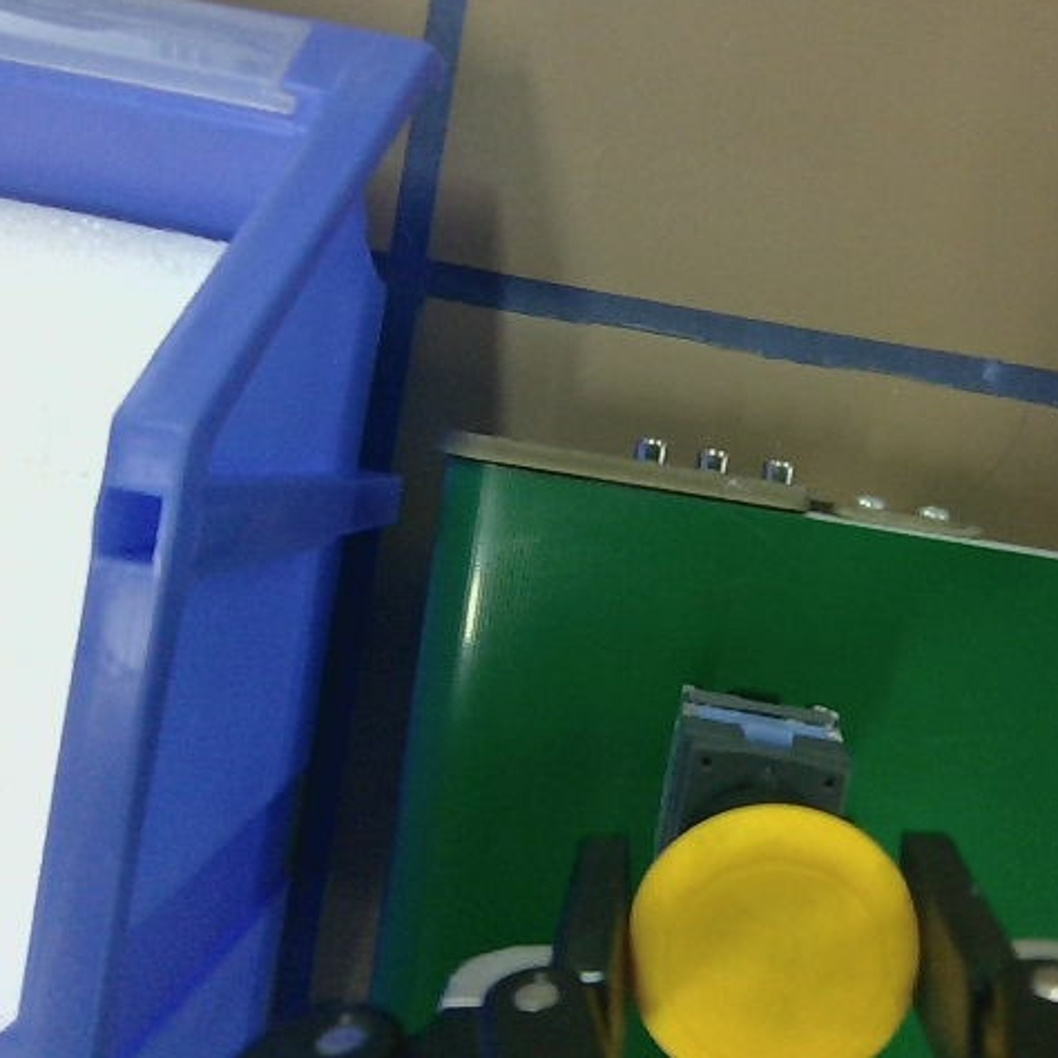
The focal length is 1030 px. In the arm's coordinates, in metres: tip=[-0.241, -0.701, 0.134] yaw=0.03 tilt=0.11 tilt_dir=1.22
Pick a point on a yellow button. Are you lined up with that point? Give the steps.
Yellow button: at (773, 916)
Going straight down, the gripper lands at: (762, 899)
Offset right in the picture ≈ 0.000 m
Offset up in the picture ≈ 0.003 m
Picture right, in the arm's axes = (cos(yaw), sin(yaw)) = (cos(0.03), sin(0.03)) = (1.000, 0.030)
Picture up, in the arm's axes = (-sin(yaw), cos(yaw)) = (-0.030, 1.000)
Move = offset right · picture right + offset up · picture up = 0.000 · (1.000, 0.030) + 0.003 · (-0.030, 1.000) = (0.000, 0.003) m
Target = tip + move = (-0.241, -0.701) + (0.000, 0.003) = (-0.241, -0.698) m
Distance to move = √(0.000² + 0.003²) = 0.003 m
Lined up (within 0.02 m)? 0.003 < 0.02, so yes
